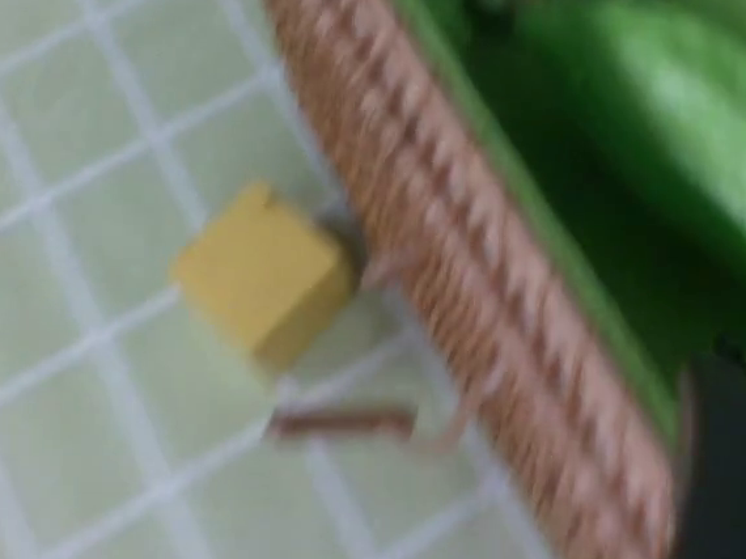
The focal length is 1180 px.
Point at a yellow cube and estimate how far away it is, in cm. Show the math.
Location: (263, 272)
Opposite edges: (208, 224), (324, 328)
Size in pixels = sqrt((324 - 208)^2 + (328 - 224)^2) = 156 px
True size: about 4.5 cm
Depth = focal length * true size / size in pixels = 1180 * 4.5 / 156 = 34.0 cm
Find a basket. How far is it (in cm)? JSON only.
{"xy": [577, 440], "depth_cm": 22.2}
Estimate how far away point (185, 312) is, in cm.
36.1
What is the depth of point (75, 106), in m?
0.390
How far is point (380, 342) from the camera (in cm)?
35.5
